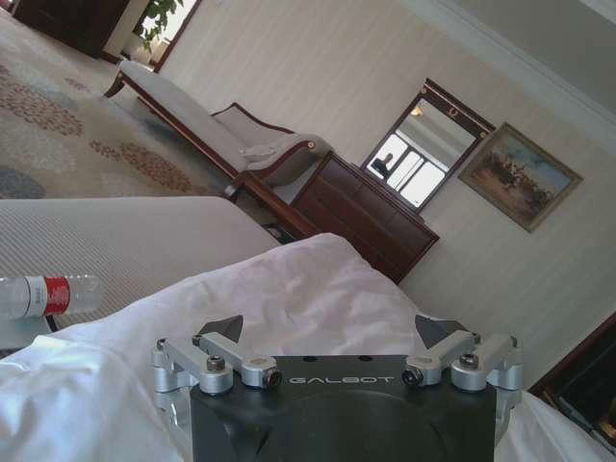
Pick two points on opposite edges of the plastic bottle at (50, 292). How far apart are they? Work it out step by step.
Actual size ≈ 5.7 cm
Opposite edges: (50, 278), (51, 314)
Size in pixels = √((51 - 50)² + (314 - 278)²) = 36 px
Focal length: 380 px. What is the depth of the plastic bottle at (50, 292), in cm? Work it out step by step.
Distance = focal length × actual size / size in pixels = 380 × 5.7 / 36 = 60.2 cm
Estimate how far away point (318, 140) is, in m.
2.946
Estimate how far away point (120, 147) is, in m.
2.576
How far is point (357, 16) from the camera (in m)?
3.428
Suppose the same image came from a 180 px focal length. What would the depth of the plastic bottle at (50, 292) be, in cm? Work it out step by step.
Distance = focal length × actual size / size in pixels = 180 × 5.7 / 36 = 28.5 cm
